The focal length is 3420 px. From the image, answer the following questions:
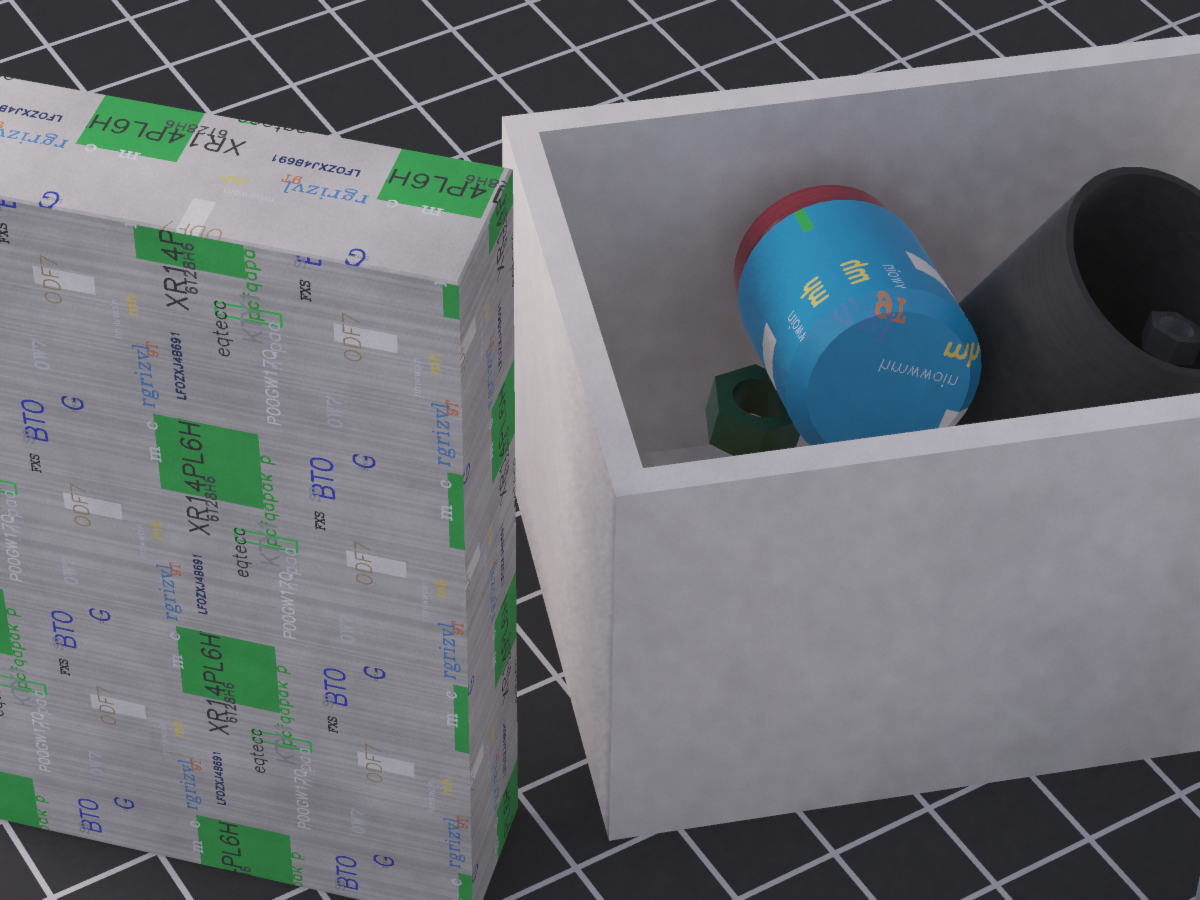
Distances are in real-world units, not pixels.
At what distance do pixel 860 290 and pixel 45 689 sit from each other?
1.016 feet

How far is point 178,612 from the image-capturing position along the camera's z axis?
1.11 metres

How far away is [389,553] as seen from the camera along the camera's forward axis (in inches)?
41.88

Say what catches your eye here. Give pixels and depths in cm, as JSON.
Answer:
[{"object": "jar", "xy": [853, 318], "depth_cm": 117.5}]

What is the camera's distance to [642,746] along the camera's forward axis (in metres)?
1.18

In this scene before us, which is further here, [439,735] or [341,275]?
[439,735]

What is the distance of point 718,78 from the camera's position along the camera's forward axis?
1531 mm

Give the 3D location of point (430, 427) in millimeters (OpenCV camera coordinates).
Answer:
(-51, -7, 1021)

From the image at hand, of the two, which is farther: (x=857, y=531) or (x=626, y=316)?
(x=626, y=316)

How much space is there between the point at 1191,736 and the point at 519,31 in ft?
1.64

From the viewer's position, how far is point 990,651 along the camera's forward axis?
1182mm

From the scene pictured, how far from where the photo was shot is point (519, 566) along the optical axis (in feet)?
4.29

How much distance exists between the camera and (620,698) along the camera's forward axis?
1159 millimetres

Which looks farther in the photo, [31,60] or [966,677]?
[31,60]

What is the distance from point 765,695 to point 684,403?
0.633 ft

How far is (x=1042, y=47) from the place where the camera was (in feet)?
5.09

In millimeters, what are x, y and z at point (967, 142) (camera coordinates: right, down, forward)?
(137, -114, 1273)

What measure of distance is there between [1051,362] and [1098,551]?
0.236ft
